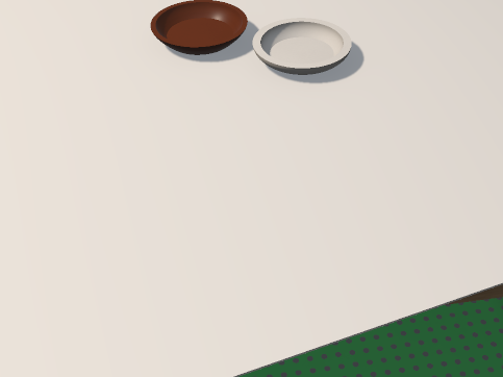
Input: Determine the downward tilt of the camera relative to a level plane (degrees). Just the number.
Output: 41
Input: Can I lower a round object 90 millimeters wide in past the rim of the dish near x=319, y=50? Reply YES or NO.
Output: NO
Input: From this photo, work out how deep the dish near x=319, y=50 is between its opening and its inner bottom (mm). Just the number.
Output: 7
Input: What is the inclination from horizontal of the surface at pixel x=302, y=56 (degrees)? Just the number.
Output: 0
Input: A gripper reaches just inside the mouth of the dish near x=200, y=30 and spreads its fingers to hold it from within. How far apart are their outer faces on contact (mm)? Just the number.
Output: 46
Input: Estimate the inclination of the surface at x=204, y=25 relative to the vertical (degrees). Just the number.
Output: 90
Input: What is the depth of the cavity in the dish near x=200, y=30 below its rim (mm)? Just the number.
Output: 7
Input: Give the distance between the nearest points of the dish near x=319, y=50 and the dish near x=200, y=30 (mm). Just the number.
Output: 7
